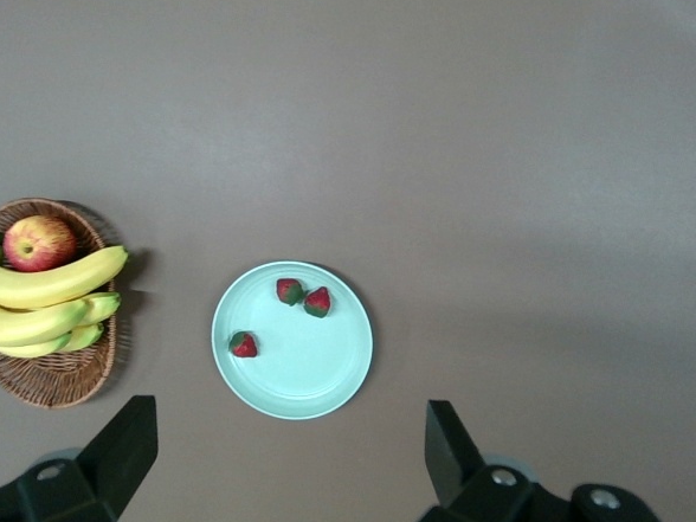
How far ahead, along the approach direction, is the pale mint-green plate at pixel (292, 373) from the gripper fingers (cm)? Roughly is fine. Leave out the unit.
41
